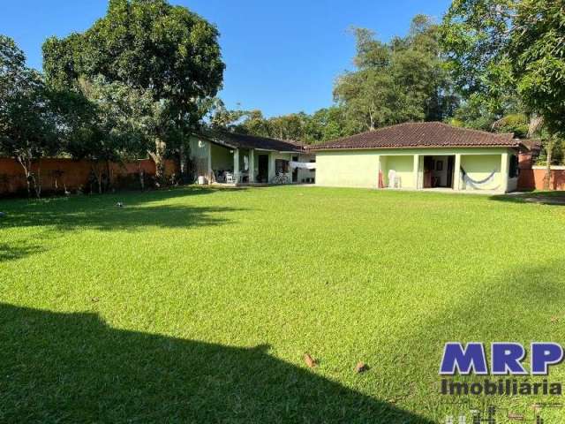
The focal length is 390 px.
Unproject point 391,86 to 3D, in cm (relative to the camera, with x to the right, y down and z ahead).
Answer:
(1067, -1231, 3812)

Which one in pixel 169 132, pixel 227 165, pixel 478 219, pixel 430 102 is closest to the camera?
pixel 478 219

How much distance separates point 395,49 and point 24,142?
38736 mm

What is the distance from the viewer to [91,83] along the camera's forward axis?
63.0ft

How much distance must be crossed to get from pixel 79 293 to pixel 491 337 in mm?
3975

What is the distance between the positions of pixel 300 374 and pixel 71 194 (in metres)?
18.3

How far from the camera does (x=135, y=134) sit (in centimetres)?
1819

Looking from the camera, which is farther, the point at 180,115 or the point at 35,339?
the point at 180,115

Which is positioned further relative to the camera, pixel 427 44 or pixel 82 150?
pixel 427 44

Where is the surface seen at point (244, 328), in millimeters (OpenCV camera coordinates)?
(-334, 1011, 3393)

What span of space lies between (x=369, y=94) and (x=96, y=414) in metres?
39.6

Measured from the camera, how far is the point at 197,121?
76.8 feet

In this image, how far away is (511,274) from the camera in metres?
5.04

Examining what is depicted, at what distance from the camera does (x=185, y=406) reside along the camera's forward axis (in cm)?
235

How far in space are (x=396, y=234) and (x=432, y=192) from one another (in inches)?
567

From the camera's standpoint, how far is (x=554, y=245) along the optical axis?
271 inches

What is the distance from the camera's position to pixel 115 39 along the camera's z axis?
19594 millimetres

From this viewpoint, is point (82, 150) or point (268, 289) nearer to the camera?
point (268, 289)

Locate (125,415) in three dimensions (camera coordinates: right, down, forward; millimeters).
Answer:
(-913, 1186, 2271)

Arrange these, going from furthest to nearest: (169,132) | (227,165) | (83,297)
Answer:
(227,165) > (169,132) > (83,297)

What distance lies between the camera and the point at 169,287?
4.37 metres

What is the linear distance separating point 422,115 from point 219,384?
131 ft

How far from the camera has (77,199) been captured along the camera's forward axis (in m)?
15.5
